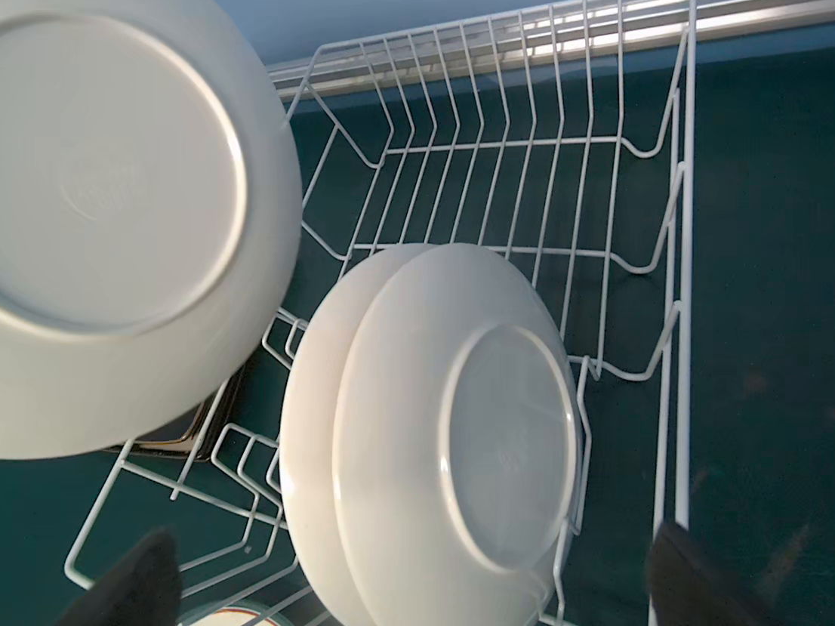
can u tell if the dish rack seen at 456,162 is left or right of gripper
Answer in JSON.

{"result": "right"}

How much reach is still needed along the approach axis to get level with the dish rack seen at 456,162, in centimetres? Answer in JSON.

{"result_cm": 43.4}

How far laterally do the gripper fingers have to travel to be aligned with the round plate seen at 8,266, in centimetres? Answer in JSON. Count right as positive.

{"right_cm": -14.0}

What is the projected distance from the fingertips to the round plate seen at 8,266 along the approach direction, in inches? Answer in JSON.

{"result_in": 3.8}

